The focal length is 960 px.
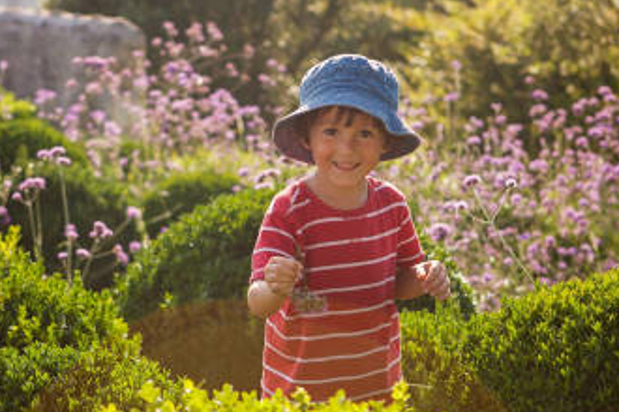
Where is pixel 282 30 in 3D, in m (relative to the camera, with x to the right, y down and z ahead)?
(-0.43, -2.75, 15.18)

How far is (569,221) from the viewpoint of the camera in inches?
281

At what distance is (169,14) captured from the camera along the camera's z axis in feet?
46.8

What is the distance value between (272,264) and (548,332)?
46.2 inches

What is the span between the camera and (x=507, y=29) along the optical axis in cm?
1130

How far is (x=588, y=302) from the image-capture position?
133 inches

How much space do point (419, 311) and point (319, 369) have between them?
128cm

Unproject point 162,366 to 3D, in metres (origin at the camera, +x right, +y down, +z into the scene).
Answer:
(-0.61, 0.67, 3.96)

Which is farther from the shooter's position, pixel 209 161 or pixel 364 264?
pixel 209 161

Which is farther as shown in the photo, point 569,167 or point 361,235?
point 569,167

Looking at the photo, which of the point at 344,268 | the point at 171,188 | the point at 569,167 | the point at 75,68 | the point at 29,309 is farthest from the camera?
the point at 75,68

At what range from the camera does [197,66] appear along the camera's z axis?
13.7 meters

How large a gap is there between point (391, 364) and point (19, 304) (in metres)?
1.54

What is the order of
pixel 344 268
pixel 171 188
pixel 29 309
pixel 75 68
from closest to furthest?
pixel 344 268
pixel 29 309
pixel 171 188
pixel 75 68

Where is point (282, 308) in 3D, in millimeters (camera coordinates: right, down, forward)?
(-84, 316, 2956)

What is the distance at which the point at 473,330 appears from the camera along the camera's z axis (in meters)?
3.56

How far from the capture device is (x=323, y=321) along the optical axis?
290 cm

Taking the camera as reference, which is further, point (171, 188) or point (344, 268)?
point (171, 188)

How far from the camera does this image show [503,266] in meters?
6.44

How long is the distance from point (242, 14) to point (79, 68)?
146 inches

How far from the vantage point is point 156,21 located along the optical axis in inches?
555

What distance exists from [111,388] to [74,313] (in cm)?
69

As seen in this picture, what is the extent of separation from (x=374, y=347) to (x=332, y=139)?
657 millimetres
